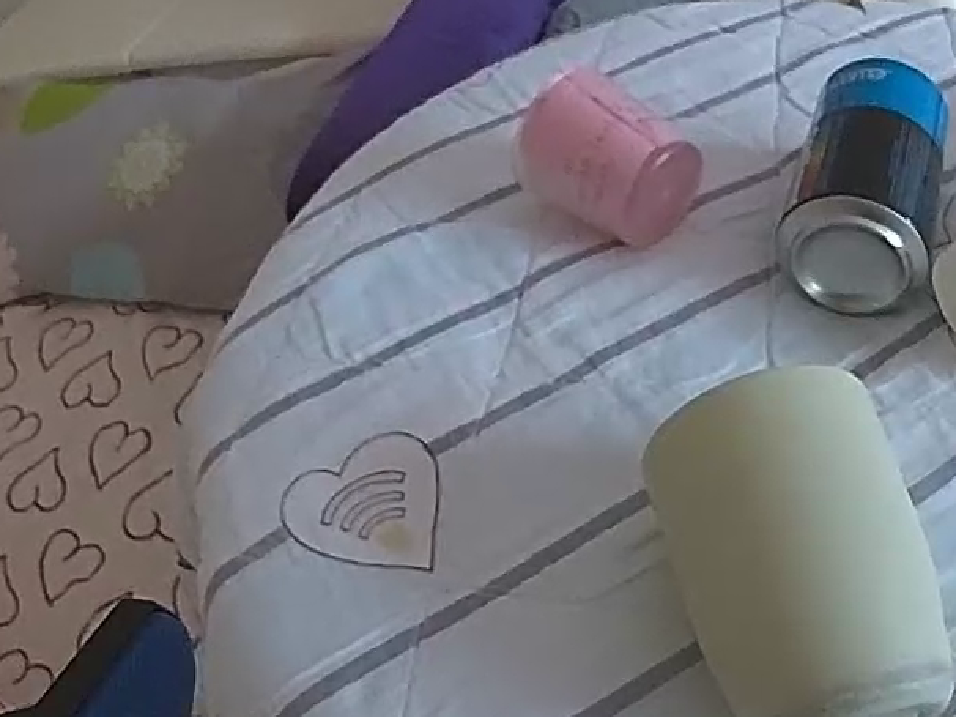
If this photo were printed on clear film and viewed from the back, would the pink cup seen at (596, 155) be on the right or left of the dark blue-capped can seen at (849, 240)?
right
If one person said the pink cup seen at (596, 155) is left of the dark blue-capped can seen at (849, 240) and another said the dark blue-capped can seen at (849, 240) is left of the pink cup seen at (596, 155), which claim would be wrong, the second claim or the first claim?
the second claim
